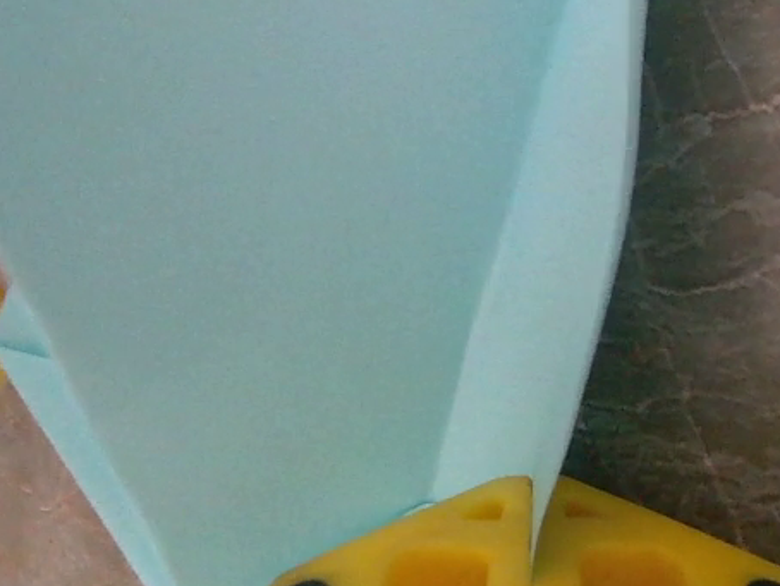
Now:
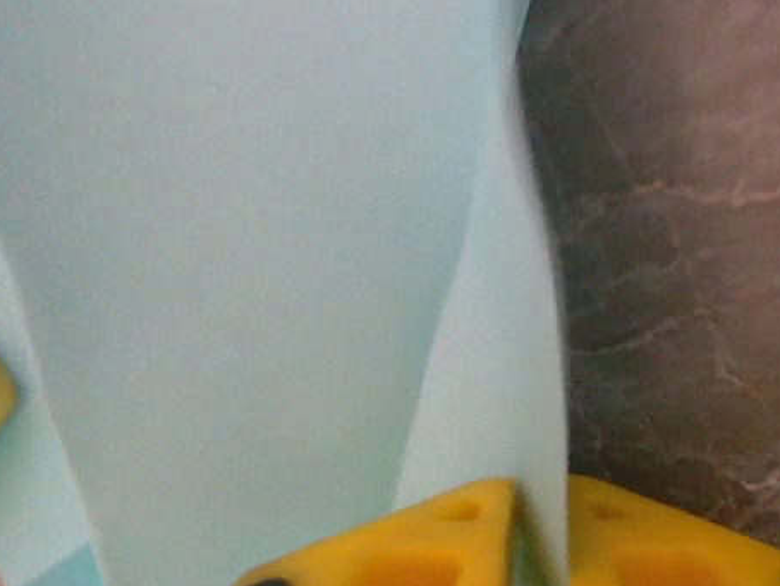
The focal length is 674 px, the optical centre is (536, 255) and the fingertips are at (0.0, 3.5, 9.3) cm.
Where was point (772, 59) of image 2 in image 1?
out of view
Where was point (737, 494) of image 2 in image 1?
out of view
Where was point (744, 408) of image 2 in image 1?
out of view
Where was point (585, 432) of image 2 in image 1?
[670, 381]
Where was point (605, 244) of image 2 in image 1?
[710, 171]
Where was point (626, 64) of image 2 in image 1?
out of view
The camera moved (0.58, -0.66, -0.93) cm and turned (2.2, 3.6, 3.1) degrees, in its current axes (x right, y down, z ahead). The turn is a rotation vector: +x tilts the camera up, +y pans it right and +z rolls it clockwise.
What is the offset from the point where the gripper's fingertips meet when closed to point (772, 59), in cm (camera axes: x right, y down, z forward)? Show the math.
In image 1: out of view, so can't triangulate
Estimated depth ~ 7.7 cm
Right of the camera = (x - centre x) * depth / focal length = (772 - 536) * 7.7 / 674 = 2.7 cm
Down from the camera = (y - centre y) * depth / focal length = (59 - 255) * 7.7 / 674 = -2.2 cm
Offset = (right, down, depth) - fingertips = (2.7, -2.2, 7.7) - (0.0, 3.5, 9.3) = (2.7, -5.7, -1.6) cm
Between the fingers? no
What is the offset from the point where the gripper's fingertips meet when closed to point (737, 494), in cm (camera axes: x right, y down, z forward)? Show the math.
In image 1: out of view, so can't triangulate
Estimated depth ~ 8.3 cm
Right of the camera = (x - centre x) * depth / focal length = (737 - 536) * 8.3 / 674 = 2.5 cm
Down from the camera = (y - centre y) * depth / focal length = (494 - 255) * 8.3 / 674 = 2.9 cm
Offset = (right, down, depth) - fingertips = (2.5, 2.9, 8.3) - (0.0, 3.5, 9.3) = (2.5, -0.6, -1.0) cm
Between the fingers? maybe
